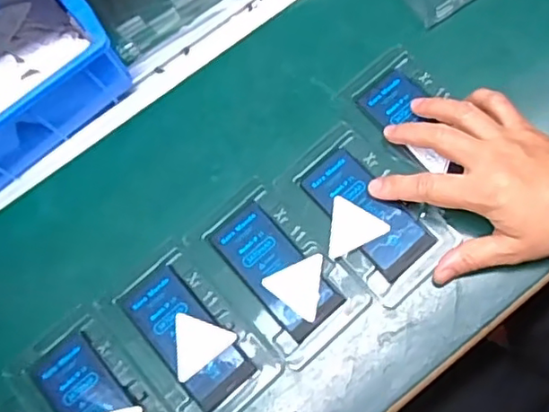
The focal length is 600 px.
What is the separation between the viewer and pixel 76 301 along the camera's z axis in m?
0.457

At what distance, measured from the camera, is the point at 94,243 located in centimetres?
46.7

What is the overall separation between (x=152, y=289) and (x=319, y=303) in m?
0.120

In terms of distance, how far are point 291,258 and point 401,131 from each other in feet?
0.395

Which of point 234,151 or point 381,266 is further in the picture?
point 234,151

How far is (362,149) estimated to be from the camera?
0.445m

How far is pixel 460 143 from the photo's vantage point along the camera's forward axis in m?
0.398

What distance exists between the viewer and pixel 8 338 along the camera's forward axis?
475 mm

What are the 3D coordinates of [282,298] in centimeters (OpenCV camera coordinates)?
(0.6, 6.5, 43.0)

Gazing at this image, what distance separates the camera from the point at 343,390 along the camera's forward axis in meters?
0.409

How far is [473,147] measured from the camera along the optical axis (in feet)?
1.294

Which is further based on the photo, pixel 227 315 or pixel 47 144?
pixel 47 144

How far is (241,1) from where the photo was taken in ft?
1.695

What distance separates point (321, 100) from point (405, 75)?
0.221 ft

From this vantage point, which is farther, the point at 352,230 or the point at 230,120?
the point at 230,120

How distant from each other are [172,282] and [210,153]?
0.100 metres

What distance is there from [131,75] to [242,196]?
143 millimetres

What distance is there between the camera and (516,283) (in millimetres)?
396

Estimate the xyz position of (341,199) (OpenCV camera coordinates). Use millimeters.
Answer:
(49, -5, 437)

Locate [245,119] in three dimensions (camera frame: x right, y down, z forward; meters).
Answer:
(-0.021, -0.067, 0.478)

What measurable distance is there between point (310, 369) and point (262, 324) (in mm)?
46
